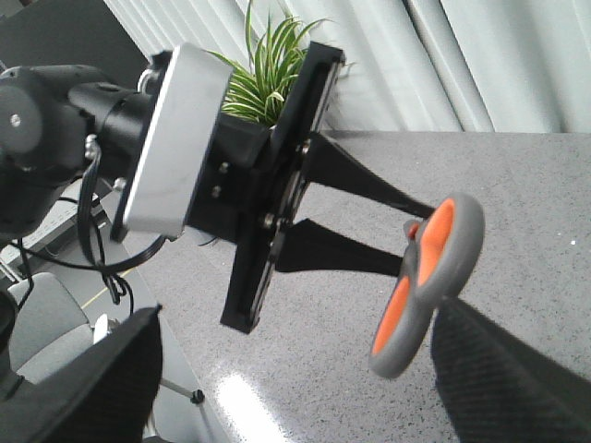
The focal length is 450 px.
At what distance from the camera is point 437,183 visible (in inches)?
29.60

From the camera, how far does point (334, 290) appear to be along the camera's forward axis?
0.672m

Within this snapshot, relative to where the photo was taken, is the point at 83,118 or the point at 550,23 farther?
the point at 550,23

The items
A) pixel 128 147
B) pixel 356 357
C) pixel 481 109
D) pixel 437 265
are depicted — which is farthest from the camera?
pixel 481 109

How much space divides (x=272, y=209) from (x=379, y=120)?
86.2 centimetres

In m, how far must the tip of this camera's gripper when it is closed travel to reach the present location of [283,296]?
0.623

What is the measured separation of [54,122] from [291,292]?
520mm

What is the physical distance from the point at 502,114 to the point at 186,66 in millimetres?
706

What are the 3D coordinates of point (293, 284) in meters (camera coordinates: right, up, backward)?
(-0.010, -0.120, -0.742)

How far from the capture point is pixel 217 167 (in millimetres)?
223

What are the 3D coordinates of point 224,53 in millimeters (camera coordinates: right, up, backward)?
(-234, 499, -1429)

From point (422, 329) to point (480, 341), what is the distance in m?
0.073

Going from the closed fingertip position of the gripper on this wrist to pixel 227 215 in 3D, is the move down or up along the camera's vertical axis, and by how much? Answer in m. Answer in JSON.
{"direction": "up", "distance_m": 0.030}

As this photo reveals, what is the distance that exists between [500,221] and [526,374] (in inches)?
22.46

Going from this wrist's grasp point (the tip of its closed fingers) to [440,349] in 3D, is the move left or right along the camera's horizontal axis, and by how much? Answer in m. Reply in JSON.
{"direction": "right", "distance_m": 0.033}

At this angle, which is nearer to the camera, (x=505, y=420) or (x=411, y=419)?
(x=505, y=420)

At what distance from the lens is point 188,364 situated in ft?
2.373

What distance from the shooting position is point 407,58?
0.831 m

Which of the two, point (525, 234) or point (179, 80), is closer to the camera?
point (179, 80)

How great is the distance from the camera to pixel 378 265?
238 millimetres

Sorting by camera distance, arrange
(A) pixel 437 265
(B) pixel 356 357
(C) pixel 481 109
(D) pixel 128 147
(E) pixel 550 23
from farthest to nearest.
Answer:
(C) pixel 481 109
(E) pixel 550 23
(B) pixel 356 357
(D) pixel 128 147
(A) pixel 437 265

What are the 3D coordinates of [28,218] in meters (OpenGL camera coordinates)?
(-0.182, -0.004, -0.307)

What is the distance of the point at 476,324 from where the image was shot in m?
0.096

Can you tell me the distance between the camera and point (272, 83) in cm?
107.5

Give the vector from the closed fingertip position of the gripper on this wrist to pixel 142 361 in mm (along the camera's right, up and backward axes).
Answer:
(-35, -1, 18)

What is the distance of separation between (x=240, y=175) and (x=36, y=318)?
5.340 ft

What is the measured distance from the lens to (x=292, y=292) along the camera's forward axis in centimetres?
72.6
